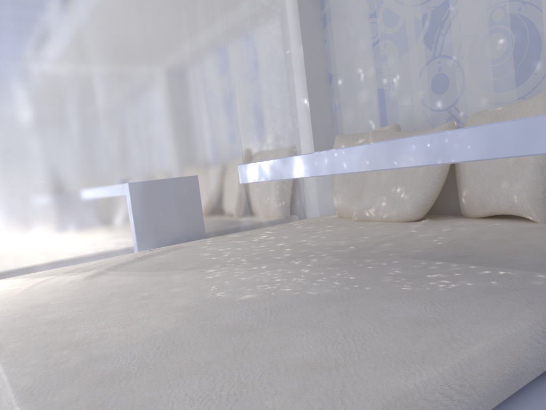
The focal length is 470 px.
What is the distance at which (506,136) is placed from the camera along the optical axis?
84 cm

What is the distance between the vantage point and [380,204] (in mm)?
2351

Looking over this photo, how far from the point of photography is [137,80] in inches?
98.4

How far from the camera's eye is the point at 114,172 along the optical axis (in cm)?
246

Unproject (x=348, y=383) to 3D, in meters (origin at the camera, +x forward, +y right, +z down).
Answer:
(0.66, 0.11, 0.25)

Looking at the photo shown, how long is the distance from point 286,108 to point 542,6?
4.97 feet

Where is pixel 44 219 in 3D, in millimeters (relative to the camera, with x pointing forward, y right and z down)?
(2239, -1082, 67)

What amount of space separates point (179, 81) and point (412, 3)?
136 cm

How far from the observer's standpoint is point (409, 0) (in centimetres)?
261

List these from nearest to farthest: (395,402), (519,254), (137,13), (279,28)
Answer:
1. (395,402)
2. (519,254)
3. (137,13)
4. (279,28)

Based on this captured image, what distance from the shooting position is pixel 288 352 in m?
0.80

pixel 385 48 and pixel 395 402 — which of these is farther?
pixel 385 48

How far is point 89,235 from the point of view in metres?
2.39

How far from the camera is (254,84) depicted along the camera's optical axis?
2.94 metres

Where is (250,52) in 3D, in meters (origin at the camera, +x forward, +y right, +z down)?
(2.92, -0.14, -0.94)

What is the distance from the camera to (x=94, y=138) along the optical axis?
7.89ft

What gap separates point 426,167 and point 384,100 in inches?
31.5

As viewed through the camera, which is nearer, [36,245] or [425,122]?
[36,245]

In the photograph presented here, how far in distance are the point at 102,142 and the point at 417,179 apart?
5.19 ft

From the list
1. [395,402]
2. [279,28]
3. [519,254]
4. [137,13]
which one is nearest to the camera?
[395,402]

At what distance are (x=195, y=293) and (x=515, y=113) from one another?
1.50 meters

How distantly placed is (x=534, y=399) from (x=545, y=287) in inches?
12.6

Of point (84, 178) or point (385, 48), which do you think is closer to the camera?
point (84, 178)
